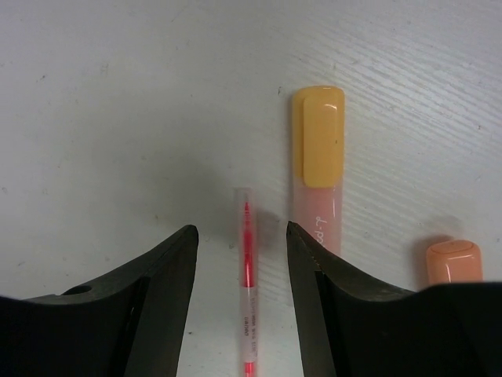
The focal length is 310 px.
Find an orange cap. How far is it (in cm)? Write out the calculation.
Location: (453, 261)
Opposite edges: (426, 263), (481, 259)
Apparent size = √((481 - 426)² + (263 - 259)²) = 55 px
Real size ≈ 2.5 cm
Distance from the camera = focal length · real size / apparent size = 310 · 2.5 / 55 = 14.1 cm
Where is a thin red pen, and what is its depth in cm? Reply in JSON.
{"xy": [248, 326], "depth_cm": 18.2}
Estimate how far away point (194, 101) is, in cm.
15.5
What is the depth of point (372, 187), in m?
0.158
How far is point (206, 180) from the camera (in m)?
0.164
